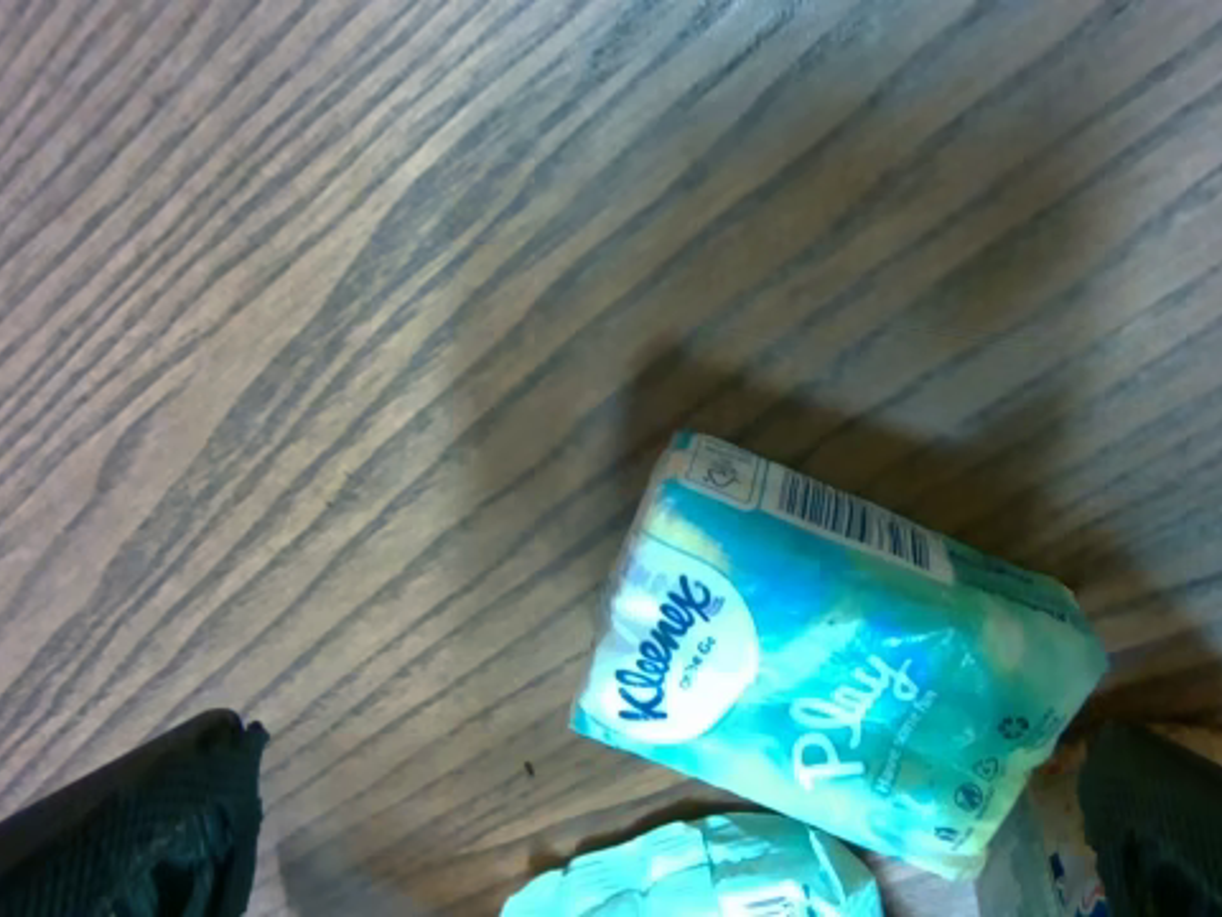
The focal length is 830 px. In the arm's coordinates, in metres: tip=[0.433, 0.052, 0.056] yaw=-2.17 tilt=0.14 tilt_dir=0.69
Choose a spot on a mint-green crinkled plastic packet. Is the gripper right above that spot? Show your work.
Mint-green crinkled plastic packet: at (841, 666)
Spot straight below the gripper: (720, 598)
Error right in the picture: about 0.019 m
Error up in the picture: about -0.010 m
Picture right, in the arm's axes = (cos(yaw), sin(yaw)) = (cos(-2.17), sin(-2.17)) = (-0.564, -0.826)
Picture up, in the arm's axes = (-sin(yaw), cos(yaw)) = (0.826, -0.564)
Move = error right * picture right + error up * picture up = 0.019 * (-0.564, -0.826) + (-0.010) * (0.826, -0.564) = (-0.019, -0.010) m
Target = tip + move = (0.433, 0.052) + (-0.019, -0.010) = (0.414, 0.042) m
Length of the move = sqrt((-0.019)^2 + (-0.010)^2) = 0.021 m
Lined up (within 0.02 m)? 0.021 >= 0.02, so no
